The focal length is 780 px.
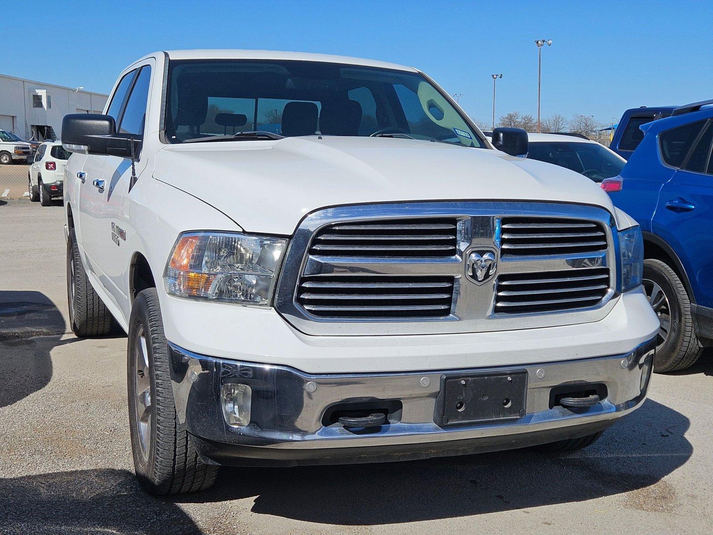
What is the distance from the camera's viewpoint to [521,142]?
4395 mm

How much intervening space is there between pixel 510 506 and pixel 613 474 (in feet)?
2.13

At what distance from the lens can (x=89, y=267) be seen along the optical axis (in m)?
5.10

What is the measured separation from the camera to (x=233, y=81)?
162 inches

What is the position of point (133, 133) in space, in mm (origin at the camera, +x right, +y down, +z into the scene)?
(-1224, -735, 4270)

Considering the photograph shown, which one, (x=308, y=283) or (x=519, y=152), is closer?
(x=308, y=283)

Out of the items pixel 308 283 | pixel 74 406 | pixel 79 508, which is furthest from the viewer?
pixel 74 406

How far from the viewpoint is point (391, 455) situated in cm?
266

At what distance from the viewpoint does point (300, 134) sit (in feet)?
13.1

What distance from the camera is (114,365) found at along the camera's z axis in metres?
5.13

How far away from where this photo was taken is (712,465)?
145 inches

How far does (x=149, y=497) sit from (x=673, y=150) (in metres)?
4.09

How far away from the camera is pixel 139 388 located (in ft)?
10.6

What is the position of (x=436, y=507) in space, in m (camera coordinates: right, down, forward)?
(0.33, 0.98, 3.17)

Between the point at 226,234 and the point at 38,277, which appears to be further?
the point at 38,277

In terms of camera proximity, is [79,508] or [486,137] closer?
[79,508]

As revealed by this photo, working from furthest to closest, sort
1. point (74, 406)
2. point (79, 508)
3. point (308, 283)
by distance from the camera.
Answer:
point (74, 406)
point (79, 508)
point (308, 283)

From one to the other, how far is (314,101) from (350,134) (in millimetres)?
287

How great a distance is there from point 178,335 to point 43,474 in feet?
4.19

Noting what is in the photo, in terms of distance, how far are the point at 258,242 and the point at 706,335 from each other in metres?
3.32

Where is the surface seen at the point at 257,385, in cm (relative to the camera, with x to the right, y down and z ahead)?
(-32, 38, 249)

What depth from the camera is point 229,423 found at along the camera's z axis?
8.36ft

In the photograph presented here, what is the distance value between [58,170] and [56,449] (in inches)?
660
